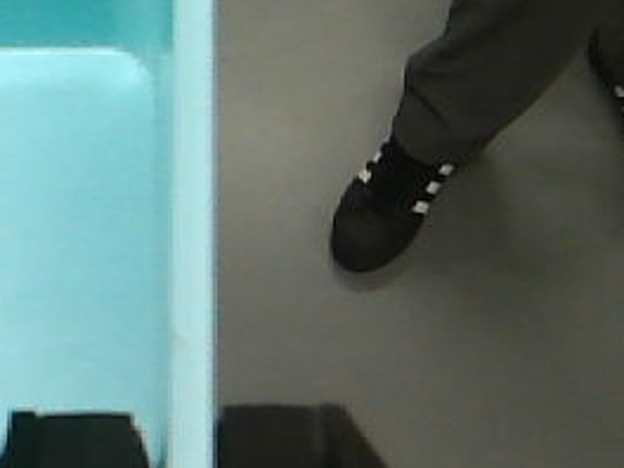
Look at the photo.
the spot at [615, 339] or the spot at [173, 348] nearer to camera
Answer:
spot at [173, 348]
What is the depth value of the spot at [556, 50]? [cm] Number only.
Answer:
117
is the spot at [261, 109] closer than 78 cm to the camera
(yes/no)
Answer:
no
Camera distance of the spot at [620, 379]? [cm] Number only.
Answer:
132
